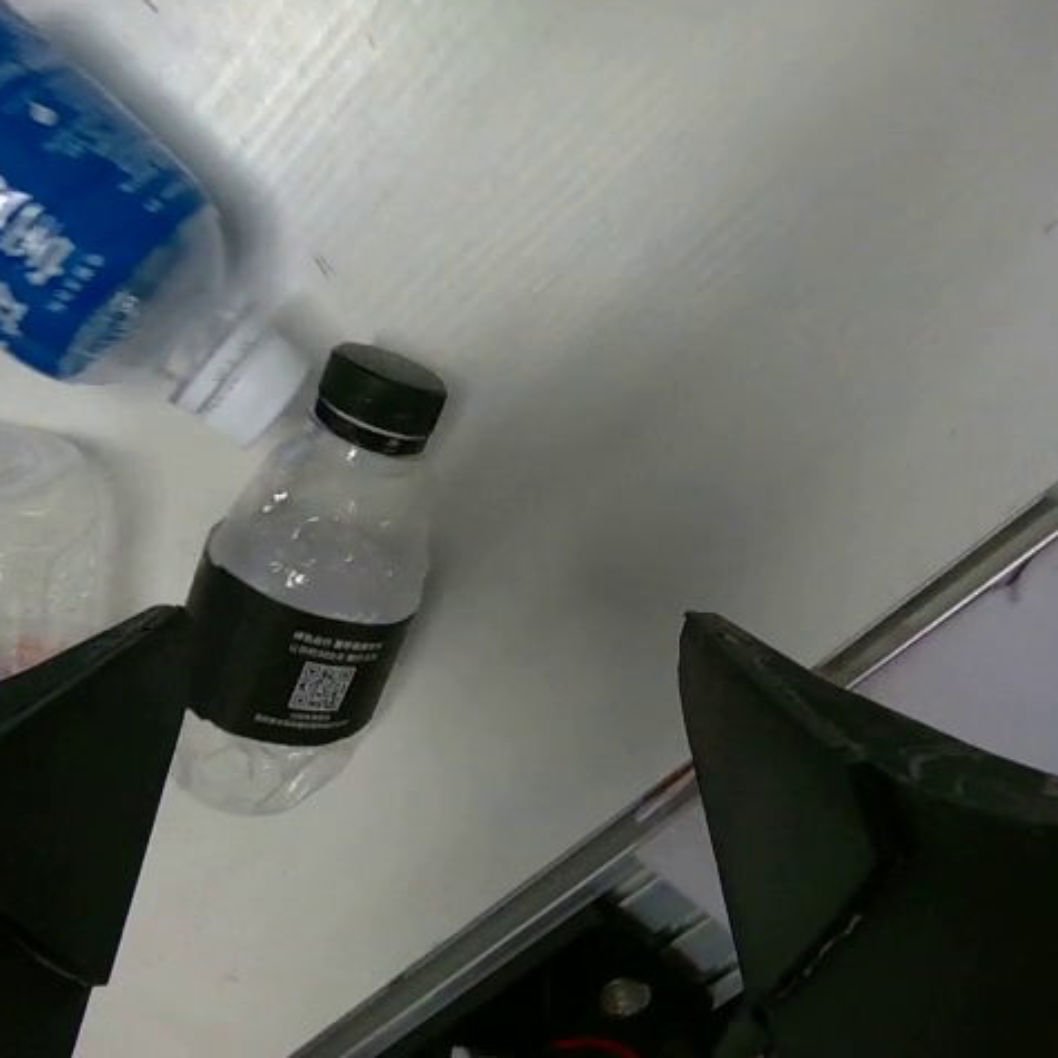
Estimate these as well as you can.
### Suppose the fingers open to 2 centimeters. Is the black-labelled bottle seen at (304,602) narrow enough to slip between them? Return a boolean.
false

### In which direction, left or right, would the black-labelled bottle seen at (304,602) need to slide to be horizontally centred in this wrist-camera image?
right

